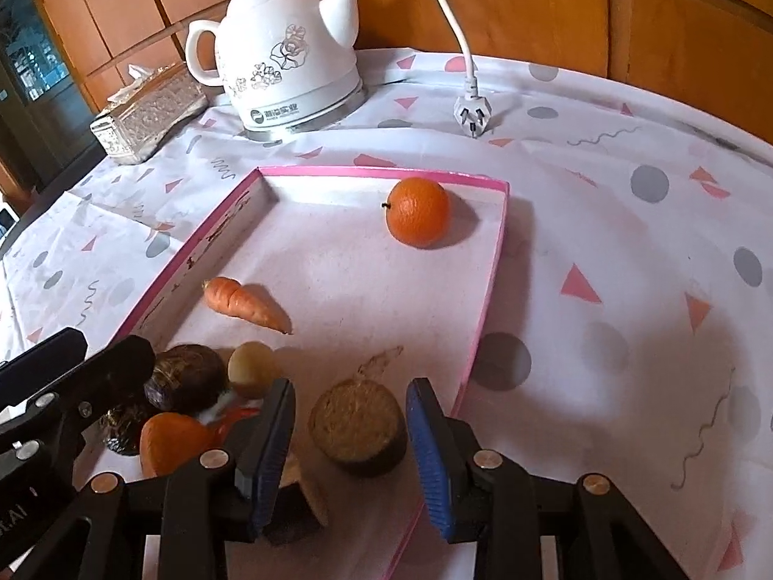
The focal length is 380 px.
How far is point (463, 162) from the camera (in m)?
0.241
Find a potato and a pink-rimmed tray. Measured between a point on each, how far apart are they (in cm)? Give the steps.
Potato: pixel (254, 369), depth: about 16.1 cm
Pink-rimmed tray: pixel (305, 234), depth: about 24.7 cm
Gap in the image plane: about 7.3 cm
Depth gap = 24.7 - 16.1 = 8.6 cm
Total distance = sqrt(gap in the image plane^2 + depth gap^2) = sqrt(7.3^2 + 8.6^2) = 11.3 cm
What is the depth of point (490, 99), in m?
0.322
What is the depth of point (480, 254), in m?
0.198
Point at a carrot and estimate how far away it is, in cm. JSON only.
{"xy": [227, 297], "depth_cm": 21.3}
